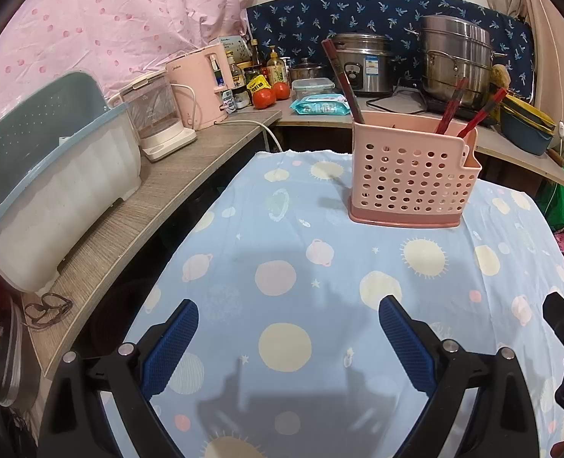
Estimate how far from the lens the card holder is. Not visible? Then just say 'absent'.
absent

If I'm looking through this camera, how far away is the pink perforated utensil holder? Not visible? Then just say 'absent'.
25.0 cm

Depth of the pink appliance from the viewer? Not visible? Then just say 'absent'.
55.4 cm

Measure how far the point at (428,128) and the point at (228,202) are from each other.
33.5 cm

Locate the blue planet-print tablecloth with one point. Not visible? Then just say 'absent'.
(324,289)

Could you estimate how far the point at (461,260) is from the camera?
24.5 cm

